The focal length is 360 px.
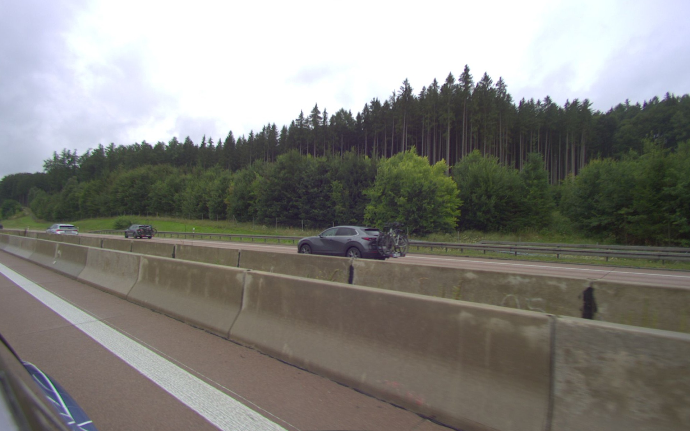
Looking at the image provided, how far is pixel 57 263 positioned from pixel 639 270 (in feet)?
68.2

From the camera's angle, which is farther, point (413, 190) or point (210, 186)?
point (210, 186)

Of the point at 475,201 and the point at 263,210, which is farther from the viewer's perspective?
the point at 263,210

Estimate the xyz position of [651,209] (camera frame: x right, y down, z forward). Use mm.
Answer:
(26264, -393, 30209)

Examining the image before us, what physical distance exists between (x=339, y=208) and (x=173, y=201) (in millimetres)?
46400

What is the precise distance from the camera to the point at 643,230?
30586 millimetres

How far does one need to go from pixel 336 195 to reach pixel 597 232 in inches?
1172

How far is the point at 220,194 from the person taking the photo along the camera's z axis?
64.8 metres

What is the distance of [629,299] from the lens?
3748 mm

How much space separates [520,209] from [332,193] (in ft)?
75.5

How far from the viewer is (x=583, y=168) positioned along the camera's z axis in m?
39.2

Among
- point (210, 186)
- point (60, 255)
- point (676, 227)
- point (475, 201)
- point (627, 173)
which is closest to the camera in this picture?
point (60, 255)

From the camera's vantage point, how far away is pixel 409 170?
131ft

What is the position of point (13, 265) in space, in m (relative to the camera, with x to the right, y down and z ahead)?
(-11.54, 1.75, 12.70)

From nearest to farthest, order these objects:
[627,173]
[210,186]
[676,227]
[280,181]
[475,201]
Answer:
1. [676,227]
2. [627,173]
3. [475,201]
4. [280,181]
5. [210,186]

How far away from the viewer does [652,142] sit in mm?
33593

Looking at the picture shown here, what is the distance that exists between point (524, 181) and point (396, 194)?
15.6 m

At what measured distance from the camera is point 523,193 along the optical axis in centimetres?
4211

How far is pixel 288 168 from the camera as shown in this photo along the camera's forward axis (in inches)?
2106

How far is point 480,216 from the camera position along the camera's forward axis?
4025 centimetres

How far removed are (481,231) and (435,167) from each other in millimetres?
9529

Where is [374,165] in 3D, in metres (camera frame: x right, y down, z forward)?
(4.59, -6.23, 46.93)

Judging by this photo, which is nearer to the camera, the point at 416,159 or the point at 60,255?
the point at 60,255
